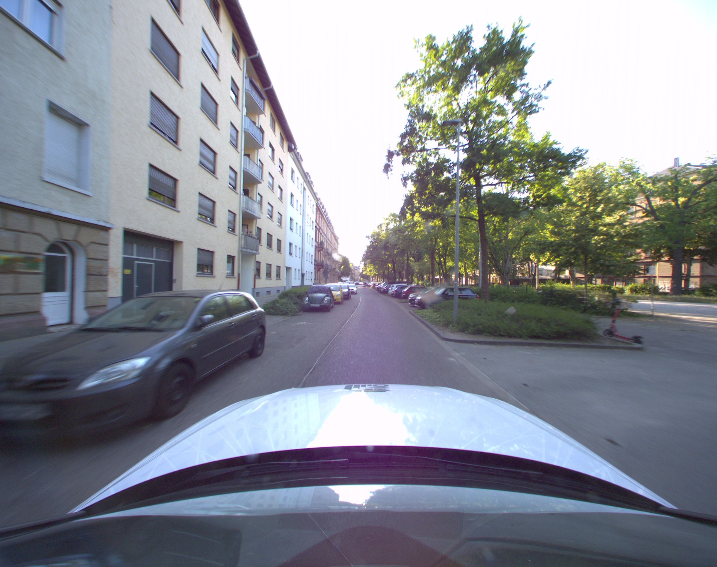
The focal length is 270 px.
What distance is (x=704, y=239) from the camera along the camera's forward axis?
34.6 meters

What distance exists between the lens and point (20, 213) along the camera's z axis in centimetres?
633

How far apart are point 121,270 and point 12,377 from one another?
7572 mm

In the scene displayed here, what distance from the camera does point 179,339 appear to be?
3371 mm

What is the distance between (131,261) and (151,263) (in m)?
1.00

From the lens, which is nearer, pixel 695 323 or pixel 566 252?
pixel 695 323

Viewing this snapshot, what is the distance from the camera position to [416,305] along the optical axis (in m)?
16.5

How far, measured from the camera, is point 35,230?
6610 mm

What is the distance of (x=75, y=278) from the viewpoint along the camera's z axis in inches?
311

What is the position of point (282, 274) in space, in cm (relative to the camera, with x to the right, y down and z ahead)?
(-824, -98, 2942)

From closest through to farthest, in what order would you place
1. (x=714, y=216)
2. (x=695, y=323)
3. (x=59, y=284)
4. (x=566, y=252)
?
1. (x=59, y=284)
2. (x=695, y=323)
3. (x=566, y=252)
4. (x=714, y=216)

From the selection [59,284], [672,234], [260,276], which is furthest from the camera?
[672,234]

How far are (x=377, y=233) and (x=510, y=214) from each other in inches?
1461

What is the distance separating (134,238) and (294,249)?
959 inches

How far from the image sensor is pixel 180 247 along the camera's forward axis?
1231 cm

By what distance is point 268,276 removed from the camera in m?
25.1

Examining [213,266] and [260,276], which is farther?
[260,276]

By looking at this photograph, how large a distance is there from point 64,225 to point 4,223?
4.09ft

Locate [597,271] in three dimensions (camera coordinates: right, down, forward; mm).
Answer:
(13166, -647, 14586)

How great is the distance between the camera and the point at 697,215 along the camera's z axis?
30.9 metres

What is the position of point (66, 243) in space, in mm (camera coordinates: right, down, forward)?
(-7888, -1076, 7440)

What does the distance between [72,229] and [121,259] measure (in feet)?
5.75

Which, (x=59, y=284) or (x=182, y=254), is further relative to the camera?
(x=182, y=254)
